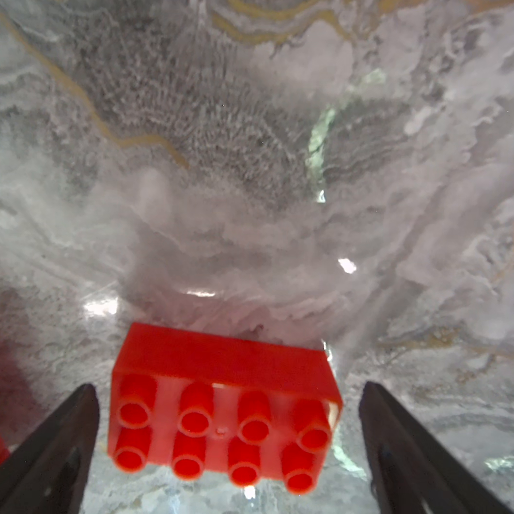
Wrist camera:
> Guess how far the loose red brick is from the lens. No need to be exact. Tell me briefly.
Its depth is about 9 cm.
